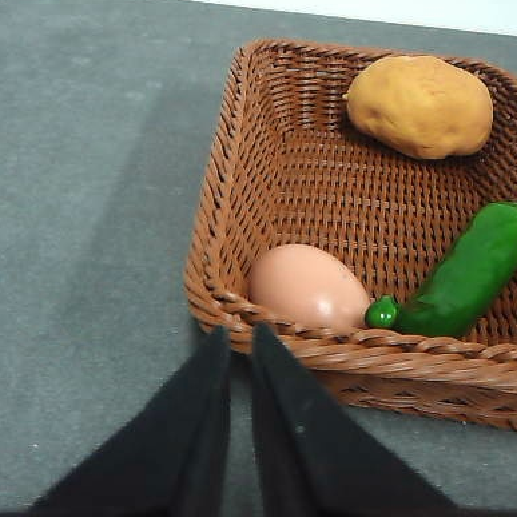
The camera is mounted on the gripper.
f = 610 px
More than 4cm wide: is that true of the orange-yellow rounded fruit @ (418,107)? yes
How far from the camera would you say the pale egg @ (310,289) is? The camera is separated from the pale egg @ (310,289) by 24.0cm.
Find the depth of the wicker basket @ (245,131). The distance from the camera to the wicker basket @ (245,131) is 32.7cm.
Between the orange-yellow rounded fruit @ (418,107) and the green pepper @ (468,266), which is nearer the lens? Between the green pepper @ (468,266) and the orange-yellow rounded fruit @ (418,107), the one closer to the camera is the green pepper.
